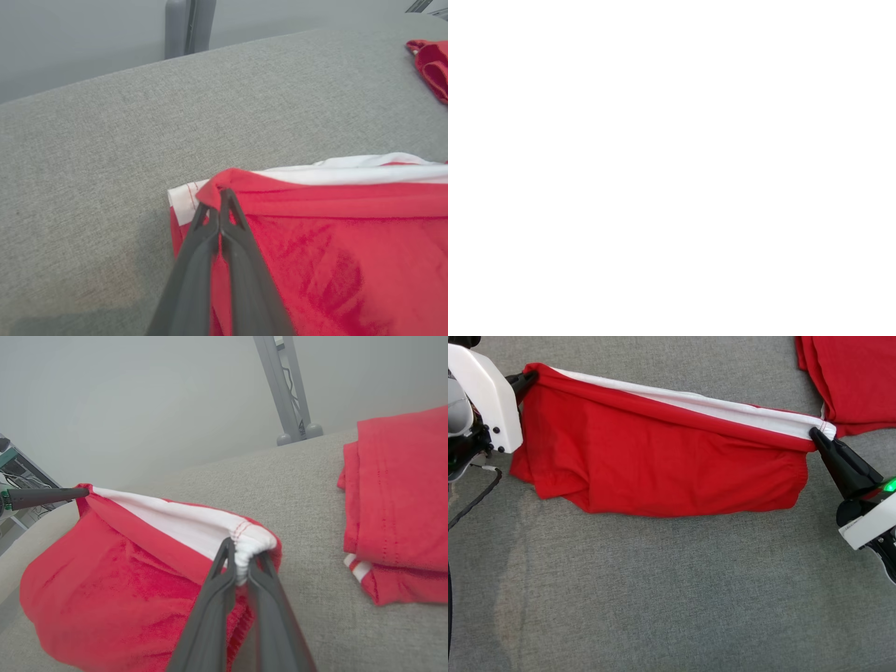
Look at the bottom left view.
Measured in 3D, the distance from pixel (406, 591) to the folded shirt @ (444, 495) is 5.8 cm.
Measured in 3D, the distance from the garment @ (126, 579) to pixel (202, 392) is 49.2 cm.
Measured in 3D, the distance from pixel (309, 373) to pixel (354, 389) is 10.0 cm.
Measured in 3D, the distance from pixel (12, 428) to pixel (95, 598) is 90.4 cm.
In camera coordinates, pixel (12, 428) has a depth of 77.0 cm.
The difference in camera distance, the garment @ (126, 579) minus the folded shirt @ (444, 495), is 6.6 cm.
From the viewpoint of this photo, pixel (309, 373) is 46.4 cm away.
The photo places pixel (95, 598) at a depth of 17.9 cm.
